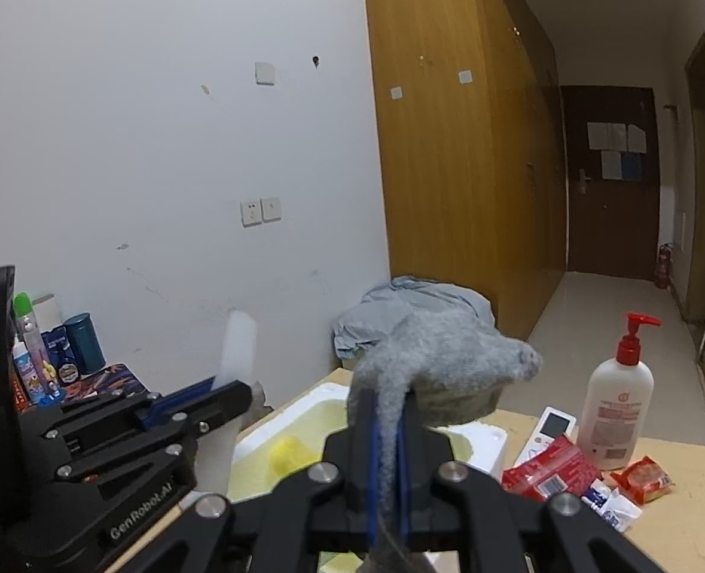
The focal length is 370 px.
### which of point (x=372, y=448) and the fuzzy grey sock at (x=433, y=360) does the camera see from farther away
the fuzzy grey sock at (x=433, y=360)

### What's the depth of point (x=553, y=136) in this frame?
265.0 centimetres

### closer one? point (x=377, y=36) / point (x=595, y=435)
point (x=595, y=435)

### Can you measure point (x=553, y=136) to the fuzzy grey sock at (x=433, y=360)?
332.5 centimetres

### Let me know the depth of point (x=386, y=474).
9.0 centimetres

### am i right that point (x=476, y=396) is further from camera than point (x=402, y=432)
yes

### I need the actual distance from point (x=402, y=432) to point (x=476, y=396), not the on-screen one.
4.6 centimetres

